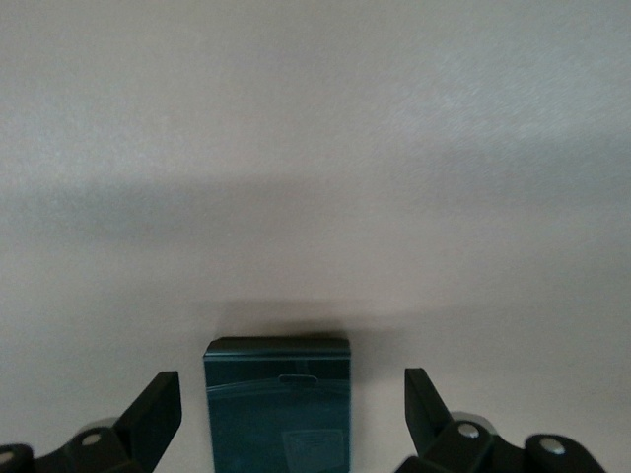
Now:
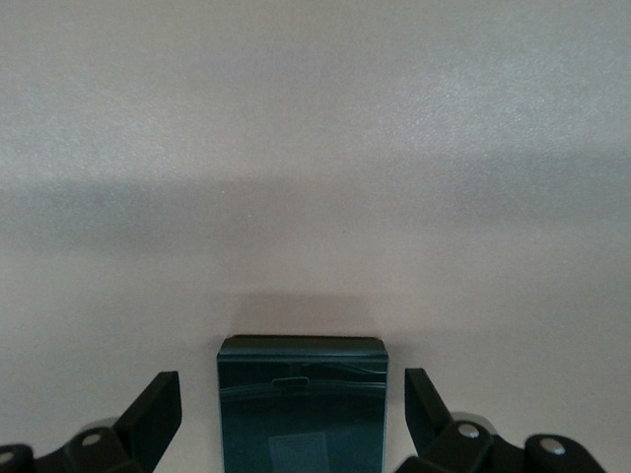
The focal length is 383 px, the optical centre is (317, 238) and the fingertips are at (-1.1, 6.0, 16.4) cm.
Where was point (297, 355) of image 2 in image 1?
[276, 355]
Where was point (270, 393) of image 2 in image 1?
[254, 391]
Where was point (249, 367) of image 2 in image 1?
[233, 366]
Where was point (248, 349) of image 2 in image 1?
[232, 350]
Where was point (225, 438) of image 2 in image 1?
[213, 436]
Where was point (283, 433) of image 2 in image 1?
[268, 431]
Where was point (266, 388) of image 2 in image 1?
[250, 386]
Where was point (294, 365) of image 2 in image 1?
[271, 364]
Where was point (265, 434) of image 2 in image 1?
[251, 432]
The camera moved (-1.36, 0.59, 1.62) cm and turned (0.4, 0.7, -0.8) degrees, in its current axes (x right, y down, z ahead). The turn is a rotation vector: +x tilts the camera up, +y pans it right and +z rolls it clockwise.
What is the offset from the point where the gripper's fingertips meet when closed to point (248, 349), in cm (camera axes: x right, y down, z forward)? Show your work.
Match in image 1: (232, 350)
Lens distortion: small
With the camera's turn undone = (232, 350) rotated by (-0.4, -0.7, 0.8) degrees = (225, 352)
Shift in x = 225 − 248 = -23 px
Pixels from centre = 225 − 317 = -92 px
Depth = (focal length × move right − pixels from centre × move ahead) ÷ shift = (383 × (-1.36) − (-92) × 1.62) ÷ (-23) = (-520.88 − (-149.04)) ÷ (-23) = -371.84 ÷ (-23) = 16.2 cm
Right of the camera = (x − centre x) × depth ÷ focal length = (248 − 317) × 16.2 ÷ 383 = -2.9 cm
Down from the camera = (y − centre y) × depth ÷ focal length = (349 − 238) × 16.2 ÷ 383 = 4.7 cm
From the fingertips = (right, down, depth) − fingertips = (-2.9, 4.7, 16.2) − (-1.1, 6.0, 16.4) = (-1.8, -1.3, -0.2) cm
Would the fingertips close on that exact spot? maybe
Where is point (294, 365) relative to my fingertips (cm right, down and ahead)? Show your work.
Match in image 1: (271, 364)
Lens distortion: small
With the camera's turn undone = (271, 364) rotated by (-0.4, -0.7, 0.8) degrees = (264, 366)
Shift in x = 264 − 294 = -30 px
Pixels from centre = 264 − 317 = -53 px
Depth = (focal length × move right − pixels from centre × move ahead) ÷ shift = (383 × (-1.36) − (-53) × 1.62) ÷ (-30) = (-520.88 − (-85.86)) ÷ (-30) = -435.02 ÷ (-30) = 14.5 cm
Right of the camera = (x − centre x) × depth ÷ focal length = (294 − 317) × 14.5 ÷ 383 = -0.9 cm
Down from the camera = (y − centre y) × depth ÷ focal length = (365 − 238) × 14.5 ÷ 383 = 4.8 cm
From the fingertips = (right, down, depth) − fingertips = (-0.9, 4.8, 14.5) − (-1.1, 6.0, 16.4) = (0.2, -1.2, -1.9) cm
Would the fingertips close on that exact spot? maybe
